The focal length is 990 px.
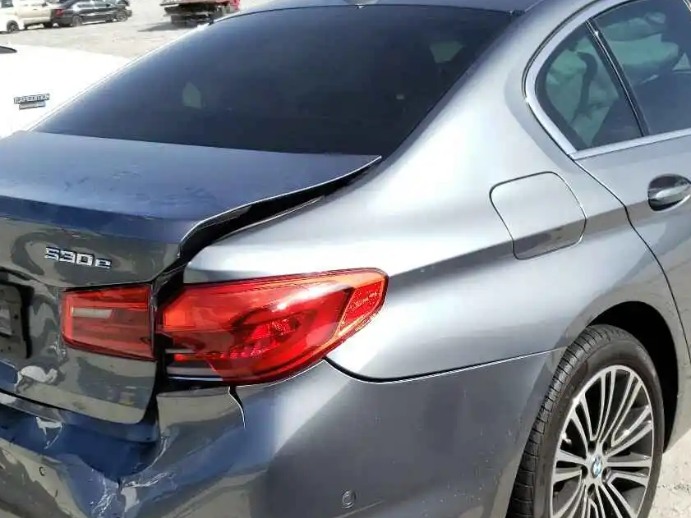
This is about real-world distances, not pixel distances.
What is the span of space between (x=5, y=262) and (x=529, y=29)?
1.50m

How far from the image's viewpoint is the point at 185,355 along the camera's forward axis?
2.01 meters

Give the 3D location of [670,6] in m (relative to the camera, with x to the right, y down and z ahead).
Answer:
(1.08, -0.84, 3.25)

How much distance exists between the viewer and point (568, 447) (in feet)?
8.36

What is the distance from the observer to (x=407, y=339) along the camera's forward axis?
209cm

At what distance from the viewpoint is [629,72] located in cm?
294

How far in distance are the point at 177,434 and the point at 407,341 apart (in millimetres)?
507

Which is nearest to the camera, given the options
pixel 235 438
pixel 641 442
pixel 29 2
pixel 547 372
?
pixel 235 438

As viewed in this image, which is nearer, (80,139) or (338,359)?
(338,359)

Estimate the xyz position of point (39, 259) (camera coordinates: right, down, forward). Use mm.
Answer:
(-653, 0, 2166)

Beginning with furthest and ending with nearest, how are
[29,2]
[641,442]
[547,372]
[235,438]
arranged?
[29,2], [641,442], [547,372], [235,438]

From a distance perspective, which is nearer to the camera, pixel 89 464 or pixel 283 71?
pixel 89 464

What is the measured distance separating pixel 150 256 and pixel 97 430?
444 mm

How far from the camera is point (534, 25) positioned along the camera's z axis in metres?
2.76

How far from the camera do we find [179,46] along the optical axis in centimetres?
337

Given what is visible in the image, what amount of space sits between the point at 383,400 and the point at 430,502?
30 cm

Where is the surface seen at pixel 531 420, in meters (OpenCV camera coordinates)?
(0.44, 0.39, 2.35)

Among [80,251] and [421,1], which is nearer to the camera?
[80,251]

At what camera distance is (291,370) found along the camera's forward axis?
198 cm

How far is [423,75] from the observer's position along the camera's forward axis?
262 centimetres

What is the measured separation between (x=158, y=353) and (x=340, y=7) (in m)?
1.55

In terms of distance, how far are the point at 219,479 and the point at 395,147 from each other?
869 mm

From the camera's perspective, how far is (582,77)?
278 centimetres
